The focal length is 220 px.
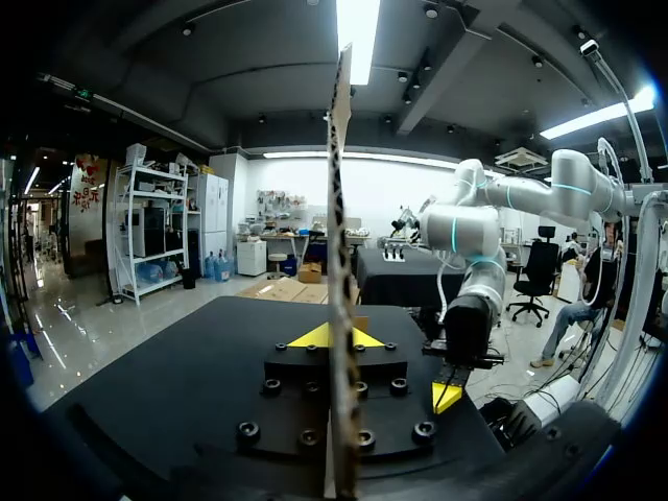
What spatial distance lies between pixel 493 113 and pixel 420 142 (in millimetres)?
1851

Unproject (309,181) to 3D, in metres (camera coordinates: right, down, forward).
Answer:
(-0.611, -1.472, 4.913)

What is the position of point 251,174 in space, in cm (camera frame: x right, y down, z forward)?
(-208.2, -172.0, 493.8)

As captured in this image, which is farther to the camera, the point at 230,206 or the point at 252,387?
the point at 230,206

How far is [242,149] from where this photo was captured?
441.1 centimetres

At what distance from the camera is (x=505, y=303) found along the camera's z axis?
2485mm

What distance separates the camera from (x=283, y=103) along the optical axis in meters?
3.593

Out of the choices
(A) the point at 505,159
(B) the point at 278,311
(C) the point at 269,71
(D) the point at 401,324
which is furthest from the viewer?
(A) the point at 505,159

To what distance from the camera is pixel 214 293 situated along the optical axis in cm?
275.6

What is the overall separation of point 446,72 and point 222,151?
15.415ft

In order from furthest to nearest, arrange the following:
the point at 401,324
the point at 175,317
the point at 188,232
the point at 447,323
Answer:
the point at 188,232, the point at 175,317, the point at 401,324, the point at 447,323

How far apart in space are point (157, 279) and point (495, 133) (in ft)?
23.097

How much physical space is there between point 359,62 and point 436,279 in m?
1.877

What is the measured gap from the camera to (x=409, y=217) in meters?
2.134

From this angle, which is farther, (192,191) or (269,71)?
(192,191)

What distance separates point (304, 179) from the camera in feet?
16.128

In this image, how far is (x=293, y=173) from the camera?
193.63 inches

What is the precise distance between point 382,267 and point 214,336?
3.664ft

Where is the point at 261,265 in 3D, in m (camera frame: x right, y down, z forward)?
(-1.394, 0.387, 3.953)

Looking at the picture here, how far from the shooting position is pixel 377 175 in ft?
15.955

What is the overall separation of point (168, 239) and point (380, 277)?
10.465ft

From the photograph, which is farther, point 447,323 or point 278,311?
point 278,311

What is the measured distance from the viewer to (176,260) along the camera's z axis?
2.863 m
